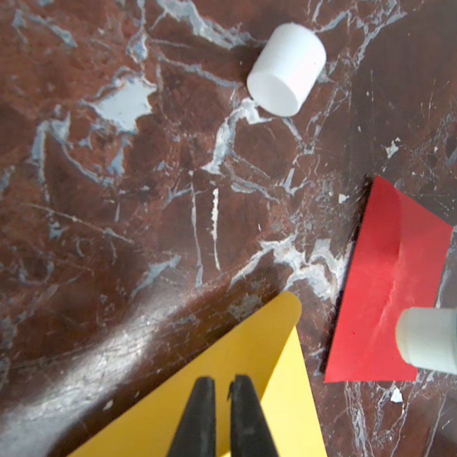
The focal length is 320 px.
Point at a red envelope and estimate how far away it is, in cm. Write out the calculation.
Location: (388, 272)
Endpoints: (366, 381), (413, 200)
Apparent size = √((413 - 366)² + (381 - 200)²) = 187 px
Real size ≈ 11.0 cm
Distance from the camera = focal length × real size / apparent size = 320 × 11.0 / 187 = 18.8 cm
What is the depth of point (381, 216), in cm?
18.4
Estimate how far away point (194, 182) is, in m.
0.125
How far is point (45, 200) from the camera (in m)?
0.099
